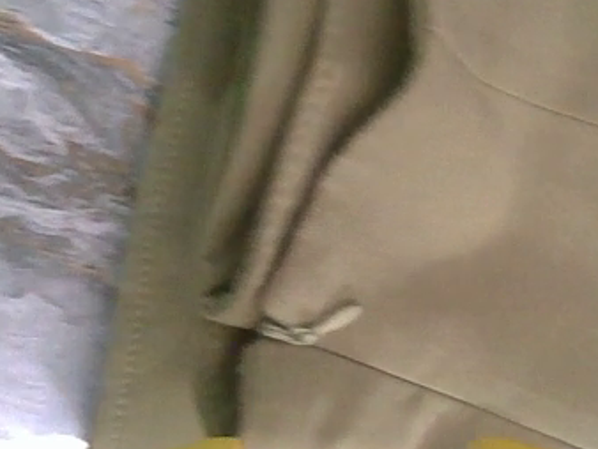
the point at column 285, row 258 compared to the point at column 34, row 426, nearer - the point at column 285, row 258
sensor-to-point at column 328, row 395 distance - 0.163 m
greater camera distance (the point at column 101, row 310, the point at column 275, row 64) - the point at column 101, row 310
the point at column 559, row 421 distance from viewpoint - 0.199 m
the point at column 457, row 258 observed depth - 0.178 m
